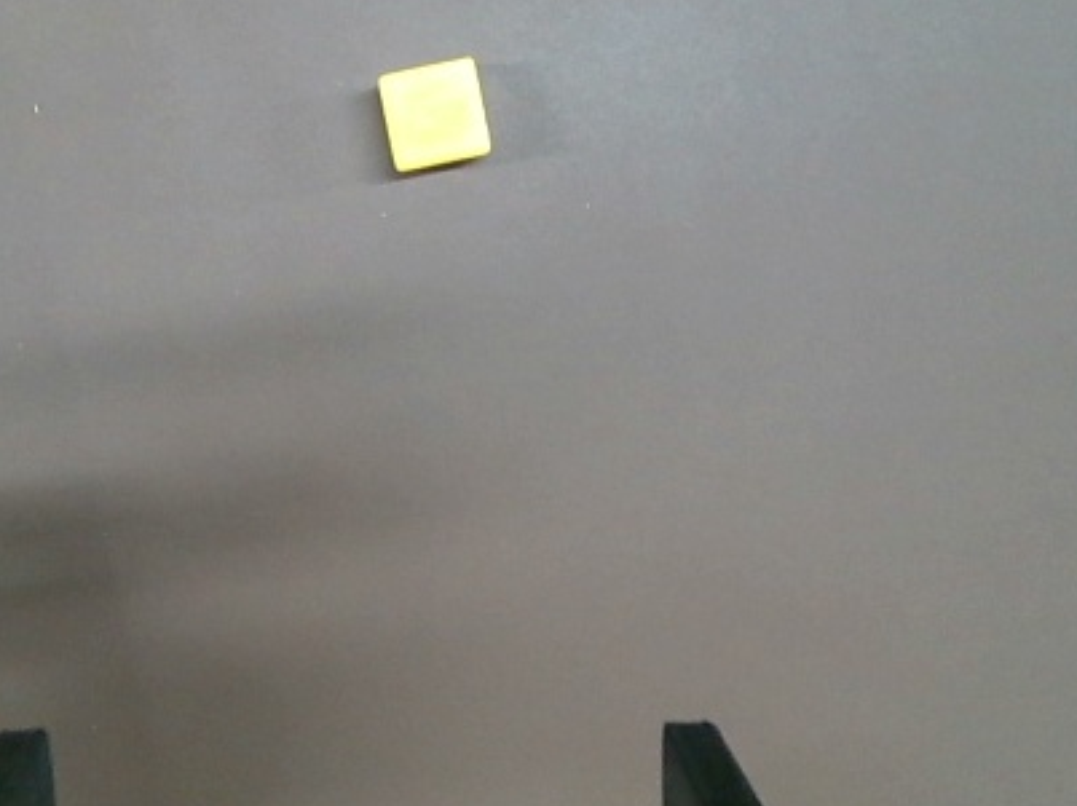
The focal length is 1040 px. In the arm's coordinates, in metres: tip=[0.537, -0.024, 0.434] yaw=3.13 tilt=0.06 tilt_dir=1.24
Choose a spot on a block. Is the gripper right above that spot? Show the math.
Block: pixel (435, 119)
Where the gripper would land: (415, 337)
Offset right in the image: about 0.013 m
Offset up in the image: about 0.119 m
Image right, in the arm's axes = (cos(yaw), sin(yaw)) = (cos(3.13), sin(3.13)) = (-1.000, 0.012)
Image up, in the arm's axes = (-sin(yaw), cos(yaw)) = (-0.012, -1.000)
Move = offset right * image right + offset up * image up = 0.013 * (-1.000, 0.012) + 0.119 * (-0.012, -1.000) = (-0.014, -0.119) m
Target = tip + move = (0.537, -0.024) + (-0.014, -0.119) = (0.523, -0.143) m
Length of the move = sqrt((-0.014)^2 + (-0.119)^2) = 0.120 m
Lined up (within 0.02 m)? 0.120 >= 0.02, so no
